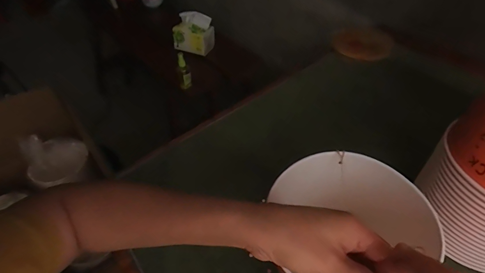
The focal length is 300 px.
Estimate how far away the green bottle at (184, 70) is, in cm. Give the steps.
Edges: (181, 51), (186, 89)
Real size ≈ 12.4 cm
Apparent size = √((186 − 181)² + (89 − 51)²) = 38 px
Depth = focal length × real size ÷ apparent size = 300 × 12.4 ÷ 38 = 97.9 cm
